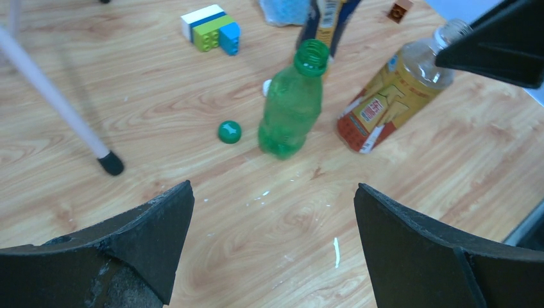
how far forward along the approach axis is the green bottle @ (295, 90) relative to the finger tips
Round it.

13 centimeters.

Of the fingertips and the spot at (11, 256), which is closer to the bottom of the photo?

The spot at (11, 256).

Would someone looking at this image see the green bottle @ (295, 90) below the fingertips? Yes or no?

No.

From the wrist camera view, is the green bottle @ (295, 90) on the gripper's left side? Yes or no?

No.

